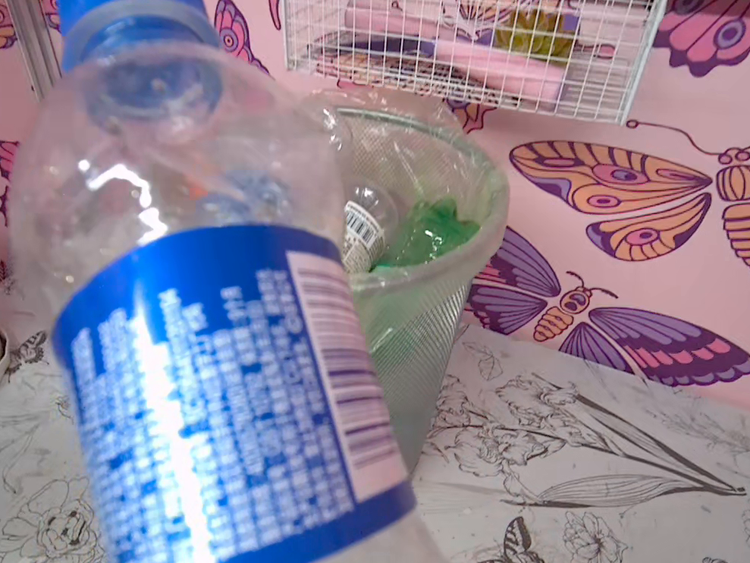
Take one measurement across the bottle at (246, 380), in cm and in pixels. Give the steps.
Physical size ≈ 4.1 cm
Endpoints: (75, 421), (366, 352)
Apparent size = √((366 − 75)² + (421 − 352)²) = 299 px
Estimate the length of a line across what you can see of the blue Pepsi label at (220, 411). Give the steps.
Physical size ≈ 4.1 cm
Endpoints: (84, 454), (372, 365)
Apparent size = √((372 − 84)² + (454 − 365)²) = 301 px
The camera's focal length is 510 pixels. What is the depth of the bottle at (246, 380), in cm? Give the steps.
Distance = focal length × physical size ÷ apparent size = 510 × 4.1 ÷ 299 = 7.0 cm
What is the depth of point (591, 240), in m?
0.571
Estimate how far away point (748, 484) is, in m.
0.520
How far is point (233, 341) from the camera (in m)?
0.065
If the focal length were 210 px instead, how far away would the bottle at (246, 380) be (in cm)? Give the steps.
Distance = focal length × physical size ÷ apparent size = 210 × 4.1 ÷ 299 = 2.9 cm
